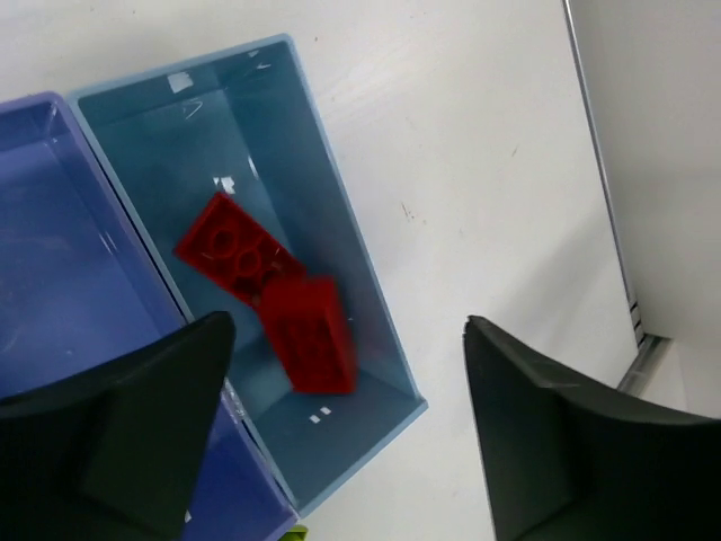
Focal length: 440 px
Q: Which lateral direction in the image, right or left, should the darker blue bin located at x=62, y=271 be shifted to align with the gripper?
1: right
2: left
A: 1
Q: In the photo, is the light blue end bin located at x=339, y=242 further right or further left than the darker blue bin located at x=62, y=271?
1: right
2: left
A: 1
